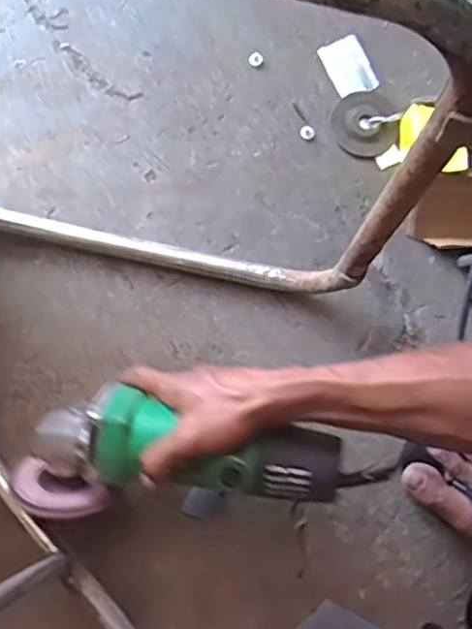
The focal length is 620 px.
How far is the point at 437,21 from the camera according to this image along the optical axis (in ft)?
0.746

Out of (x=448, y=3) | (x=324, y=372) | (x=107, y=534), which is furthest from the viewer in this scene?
(x=107, y=534)

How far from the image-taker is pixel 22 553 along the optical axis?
602mm

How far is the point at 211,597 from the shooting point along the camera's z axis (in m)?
0.609

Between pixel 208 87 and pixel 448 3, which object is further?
pixel 208 87

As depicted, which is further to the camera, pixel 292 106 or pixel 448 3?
pixel 292 106

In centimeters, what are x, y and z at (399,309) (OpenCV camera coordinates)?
(16.7, -0.7, 63.8)

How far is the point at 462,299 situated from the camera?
2.087 feet

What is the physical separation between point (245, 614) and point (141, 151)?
1.494ft

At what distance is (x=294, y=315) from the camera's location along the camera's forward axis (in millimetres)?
630

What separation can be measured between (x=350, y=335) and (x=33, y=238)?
33.1cm

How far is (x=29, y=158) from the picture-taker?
0.644 m

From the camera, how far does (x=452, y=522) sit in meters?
0.595

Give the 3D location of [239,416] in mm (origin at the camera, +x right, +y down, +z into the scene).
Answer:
(3, 73, 476)

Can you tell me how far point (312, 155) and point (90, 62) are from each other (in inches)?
10.42

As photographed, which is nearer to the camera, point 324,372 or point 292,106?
point 324,372

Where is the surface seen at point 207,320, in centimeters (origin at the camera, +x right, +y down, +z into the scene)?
(-2.8, 0.4, 63.1)

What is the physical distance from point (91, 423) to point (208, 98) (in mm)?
359

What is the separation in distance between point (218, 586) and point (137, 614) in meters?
0.075

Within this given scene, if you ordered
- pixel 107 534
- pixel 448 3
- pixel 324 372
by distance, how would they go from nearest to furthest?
pixel 448 3 < pixel 324 372 < pixel 107 534

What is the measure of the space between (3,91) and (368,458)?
533mm

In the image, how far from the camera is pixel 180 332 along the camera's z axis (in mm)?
630

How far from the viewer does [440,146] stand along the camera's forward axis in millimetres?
305
